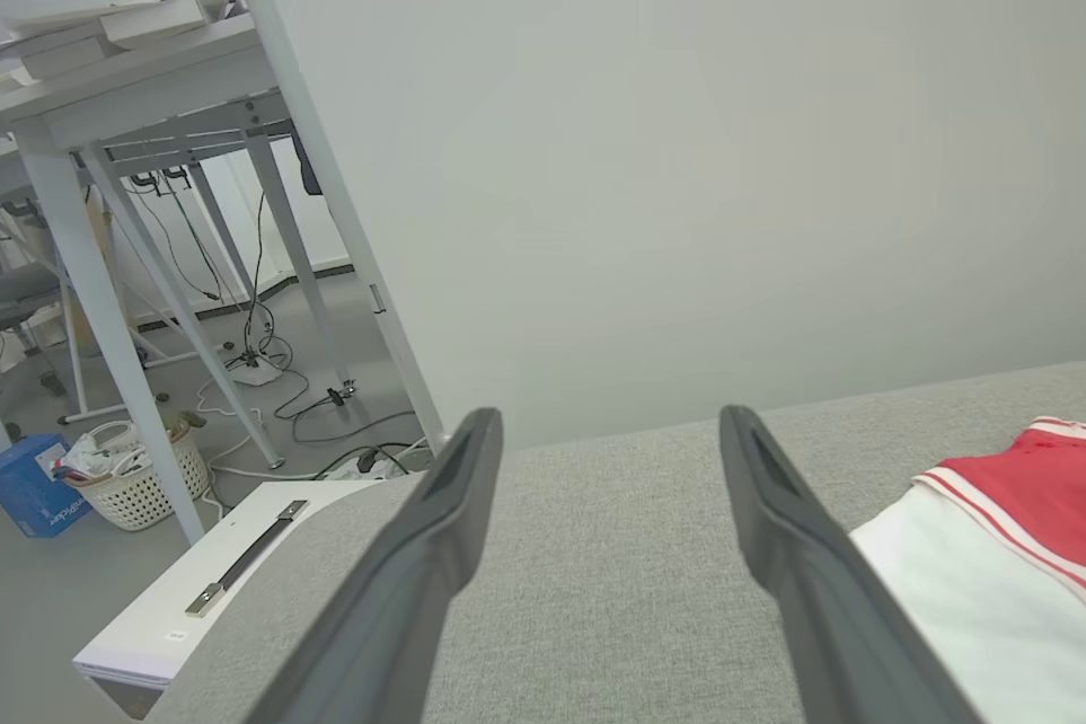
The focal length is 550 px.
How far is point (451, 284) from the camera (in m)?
0.617
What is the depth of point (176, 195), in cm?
222.6
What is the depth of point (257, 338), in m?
2.035
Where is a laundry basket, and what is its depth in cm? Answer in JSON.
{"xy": [129, 500], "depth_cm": 111.7}
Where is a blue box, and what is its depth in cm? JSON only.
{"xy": [43, 503], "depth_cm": 117.9}
